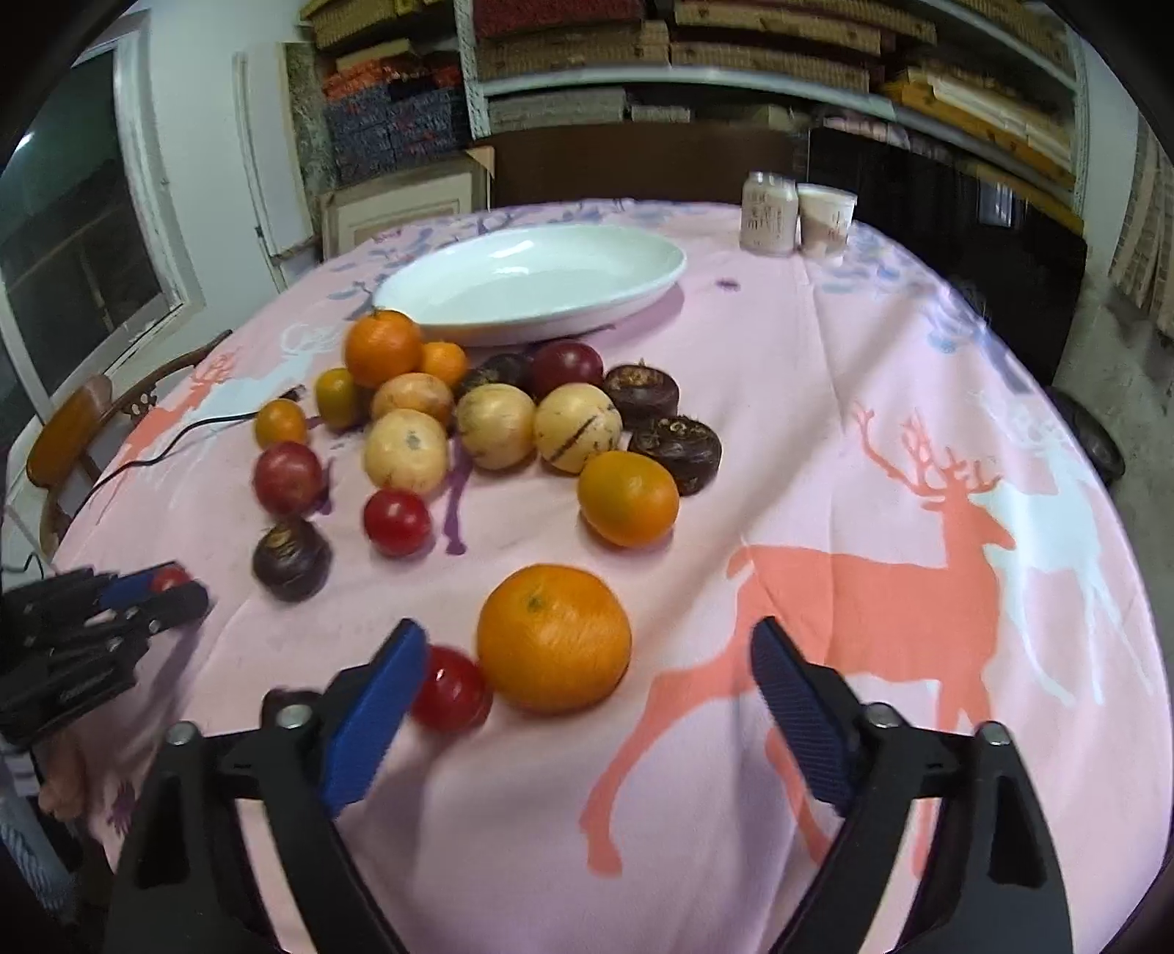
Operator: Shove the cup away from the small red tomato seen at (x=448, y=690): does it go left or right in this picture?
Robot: Right
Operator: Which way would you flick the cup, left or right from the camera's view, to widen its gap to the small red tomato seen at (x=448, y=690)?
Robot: Right
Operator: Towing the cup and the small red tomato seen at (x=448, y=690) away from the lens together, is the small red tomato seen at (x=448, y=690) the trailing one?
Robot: Yes
